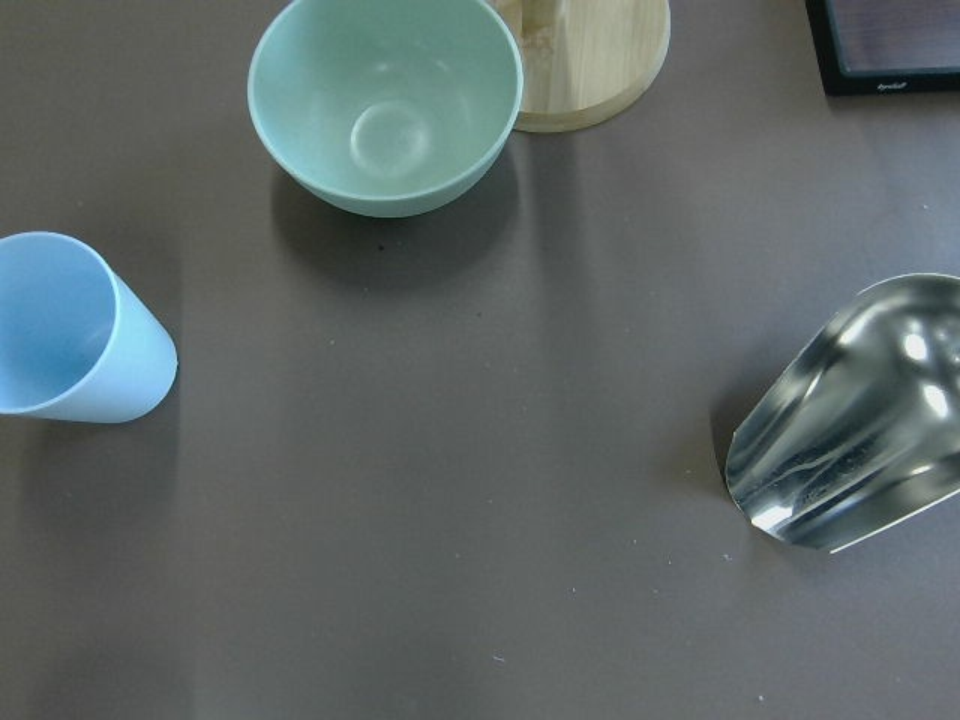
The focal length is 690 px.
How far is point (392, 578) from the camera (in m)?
0.329
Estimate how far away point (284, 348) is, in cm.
35.9
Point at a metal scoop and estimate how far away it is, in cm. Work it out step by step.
Location: (848, 449)
Endpoints: (842, 309), (842, 548)
Span in the image = 548 - 309 = 239 px
Actual span ≈ 11.0 cm
Distance = focal length * actual span / span in the image = 690 * 11.0 / 239 = 31.8 cm
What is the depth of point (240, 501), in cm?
33.8
